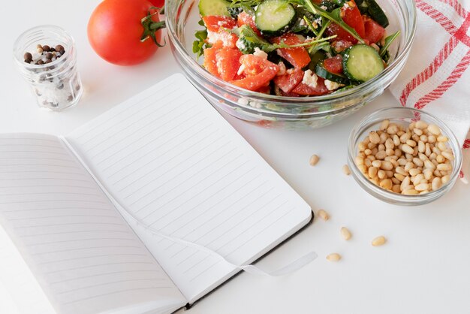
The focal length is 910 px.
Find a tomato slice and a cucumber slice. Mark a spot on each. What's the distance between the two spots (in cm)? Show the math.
Tomato slice: at (258, 76), depth ≈ 73.6 cm
Cucumber slice: at (362, 63), depth ≈ 74.8 cm
Gap in the image plane ≈ 8.7 cm
Depth gap = 74.8 - 73.6 = 1.2 cm
Total distance = √(gap in the image plane² + depth gap²) = √(8.7² + 1.2²) = 8.8 cm
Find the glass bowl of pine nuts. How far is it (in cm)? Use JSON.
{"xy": [405, 156], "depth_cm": 76.7}
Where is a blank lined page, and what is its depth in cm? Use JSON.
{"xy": [188, 182], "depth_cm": 76.4}
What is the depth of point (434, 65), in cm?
80.6
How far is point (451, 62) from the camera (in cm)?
80.0
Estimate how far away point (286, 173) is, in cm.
77.6
